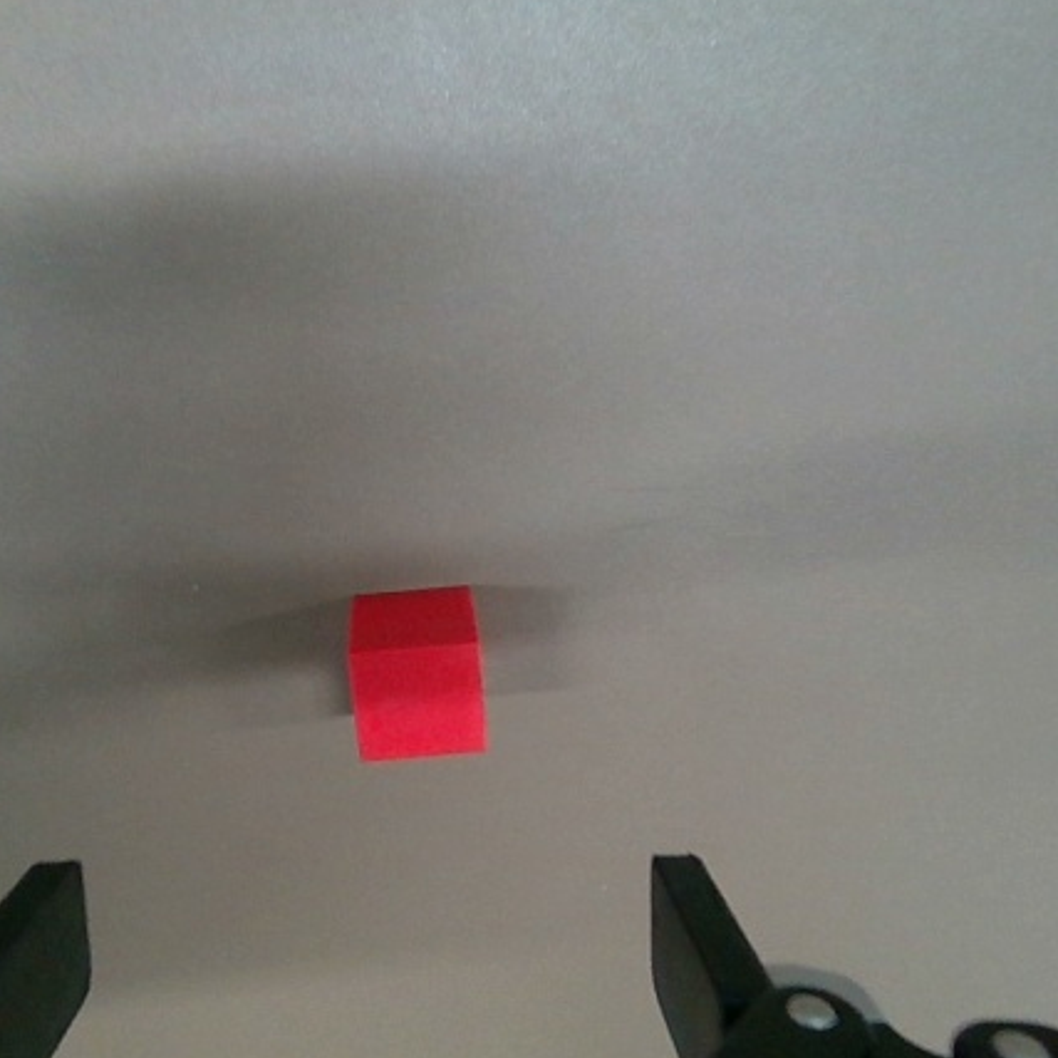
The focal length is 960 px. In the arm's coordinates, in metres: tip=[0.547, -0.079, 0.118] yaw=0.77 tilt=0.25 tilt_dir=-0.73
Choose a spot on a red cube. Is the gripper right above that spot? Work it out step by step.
Red cube: pixel (419, 672)
Where the gripper would land: (383, 579)
Gap right in the picture ≈ 0.009 m
Gap up in the picture ≈ -0.012 m
Picture right, in the arm's axes = (cos(yaw), sin(yaw)) = (cos(0.77), sin(0.77)) = (0.718, 0.696)
Picture up, in the arm's axes = (-sin(yaw), cos(yaw)) = (-0.696, 0.718)
Move = gap right · picture right + gap up · picture up = 0.009 · (0.718, 0.696) + (-0.012) · (-0.696, 0.718) = (0.015, -0.002) m
Target = tip + move = (0.547, -0.079) + (0.015, -0.002) = (0.562, -0.081) m
Length of the move = √(0.015² + (-0.002)²) = 0.015 m
Lined up (within 0.02 m)? 0.015 < 0.02, so yes
